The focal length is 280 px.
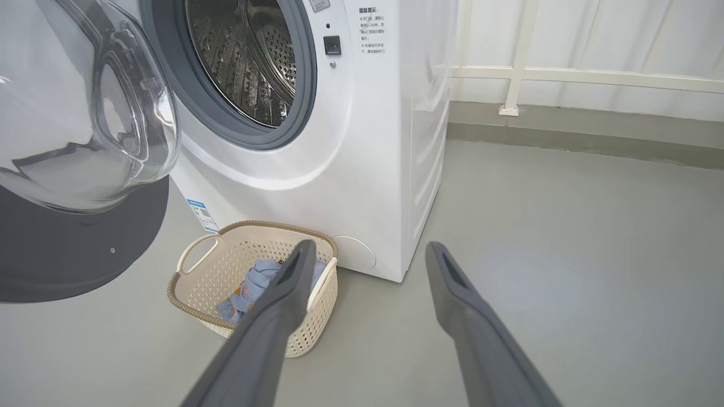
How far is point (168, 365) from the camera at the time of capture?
0.489 meters

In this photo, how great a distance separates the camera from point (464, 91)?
1.136 meters

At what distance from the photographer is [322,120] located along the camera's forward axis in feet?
1.382

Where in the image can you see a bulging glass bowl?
(85, 113)

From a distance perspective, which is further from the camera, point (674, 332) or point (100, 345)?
point (100, 345)

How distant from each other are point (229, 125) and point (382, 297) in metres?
0.445

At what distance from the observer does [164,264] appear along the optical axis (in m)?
0.702

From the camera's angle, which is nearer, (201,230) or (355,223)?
(355,223)

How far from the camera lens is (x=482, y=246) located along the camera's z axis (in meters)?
0.654

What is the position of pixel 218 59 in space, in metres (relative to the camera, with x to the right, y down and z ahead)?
(-0.287, -0.287, 0.556)

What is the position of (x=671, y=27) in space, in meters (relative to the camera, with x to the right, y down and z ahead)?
(0.906, -0.515, 0.762)

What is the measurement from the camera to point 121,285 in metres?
0.653

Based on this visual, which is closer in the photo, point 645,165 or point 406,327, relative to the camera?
point 406,327

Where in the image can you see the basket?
(193, 294)

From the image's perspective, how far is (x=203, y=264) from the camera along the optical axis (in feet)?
1.782

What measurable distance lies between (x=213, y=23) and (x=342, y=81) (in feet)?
1.198

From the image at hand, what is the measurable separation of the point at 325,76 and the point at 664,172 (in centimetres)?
107.7

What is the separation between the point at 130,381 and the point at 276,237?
1.139ft

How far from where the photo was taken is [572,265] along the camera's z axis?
585 millimetres
